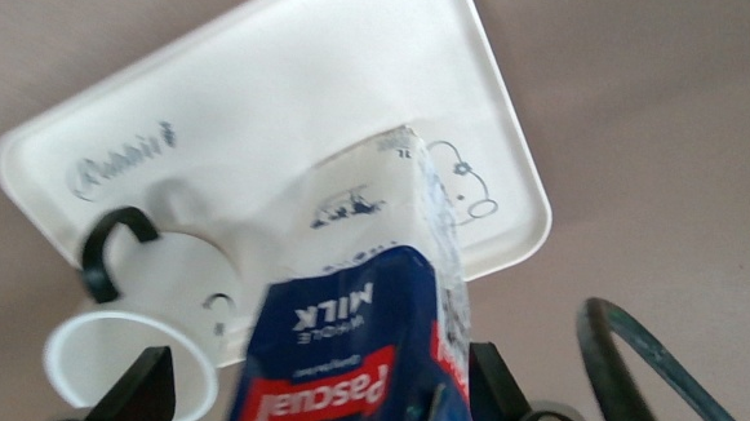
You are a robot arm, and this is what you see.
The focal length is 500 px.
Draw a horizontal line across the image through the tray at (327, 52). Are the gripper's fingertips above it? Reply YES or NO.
NO.

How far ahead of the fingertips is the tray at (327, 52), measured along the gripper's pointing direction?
It's 12.6 cm.

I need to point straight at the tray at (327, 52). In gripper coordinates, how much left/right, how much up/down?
You'd move 0.3 cm left and 11.1 cm up.

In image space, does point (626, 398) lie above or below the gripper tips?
Point (626, 398) appears below the gripper tips in the image.

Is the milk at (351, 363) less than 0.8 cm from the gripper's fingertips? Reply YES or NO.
NO

